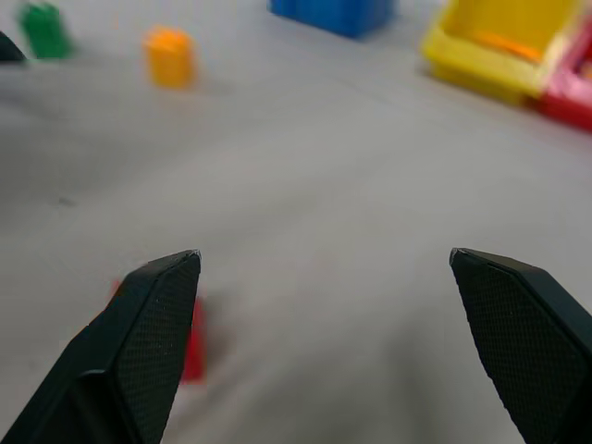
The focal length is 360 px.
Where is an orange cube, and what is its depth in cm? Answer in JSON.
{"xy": [171, 55], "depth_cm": 30.9}
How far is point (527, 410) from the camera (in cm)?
6.9
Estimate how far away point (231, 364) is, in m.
0.148
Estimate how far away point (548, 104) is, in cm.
35.4
